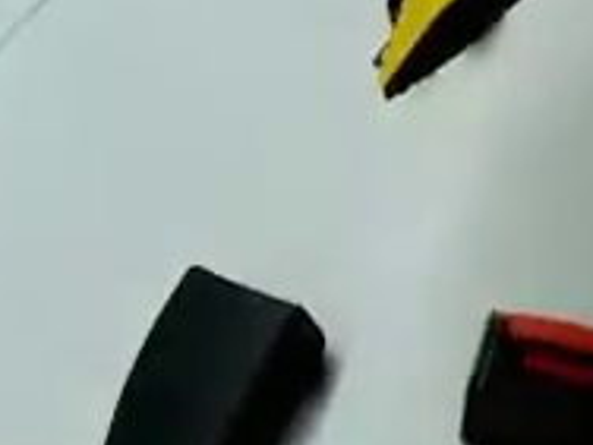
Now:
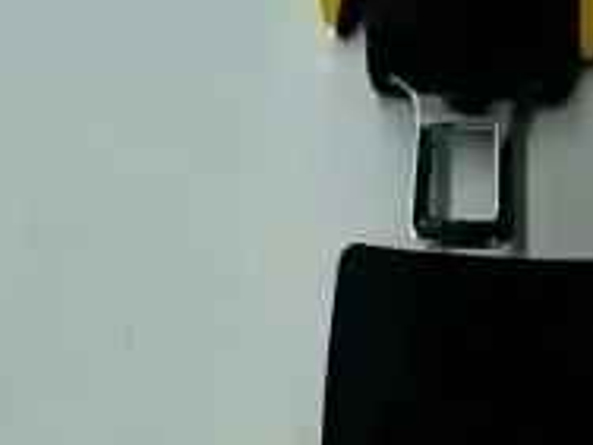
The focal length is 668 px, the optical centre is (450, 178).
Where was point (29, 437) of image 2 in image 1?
[37, 340]
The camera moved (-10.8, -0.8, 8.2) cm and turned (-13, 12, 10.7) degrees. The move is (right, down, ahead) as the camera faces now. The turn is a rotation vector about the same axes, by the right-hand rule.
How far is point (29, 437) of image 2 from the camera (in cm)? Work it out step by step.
Match in image 1: (37, 340)
Lens distortion: too large to triangulate
Depth by eye: about 12.5 cm
